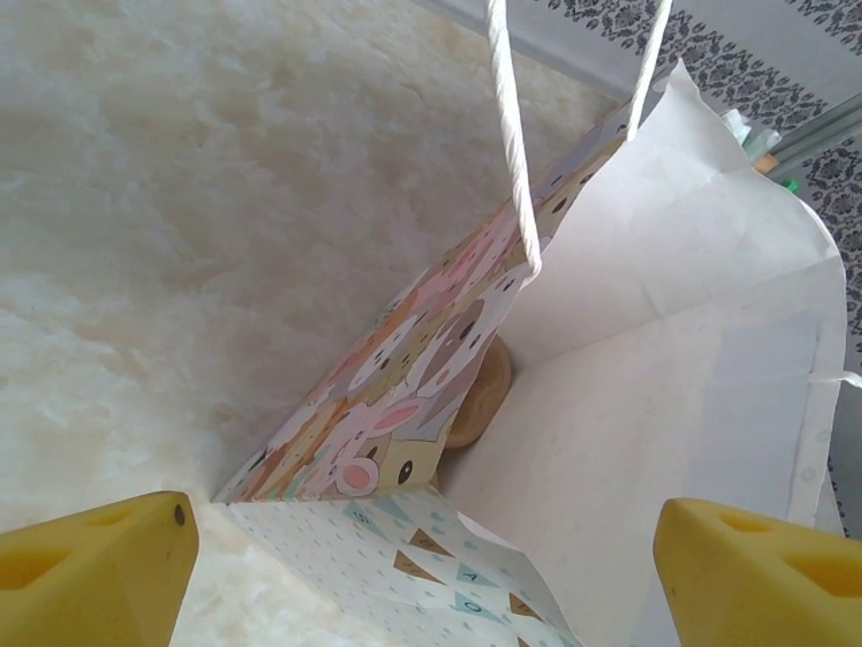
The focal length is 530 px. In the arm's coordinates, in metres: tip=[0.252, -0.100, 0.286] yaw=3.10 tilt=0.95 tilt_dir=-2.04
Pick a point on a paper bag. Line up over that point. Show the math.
Paper bag: at (675, 336)
Where the gripper would land: (196, 528)
Error right in the image ≈ 0.200 m
Error up in the image ≈ 0.098 m
Image right, in the arm's axes = (cos(yaw), sin(yaw)) = (cos(3.10), sin(3.10)) = (-0.999, 0.042)
Image up, in the arm's axes = (-sin(yaw), cos(yaw)) = (-0.042, -0.999)
Move = error right * image right + error up * image up = 0.200 * (-0.999, 0.042) + 0.098 * (-0.042, -0.999) = (-0.204, -0.090) m
New position = tip + move = (0.252, -0.100) + (-0.204, -0.090) = (0.048, -0.190) m
Distance to move = sqrt((-0.204)^2 + (-0.090)^2) = 0.223 m
Lined up to begin with (within 0.02 m)? 0.223 >= 0.02, so no
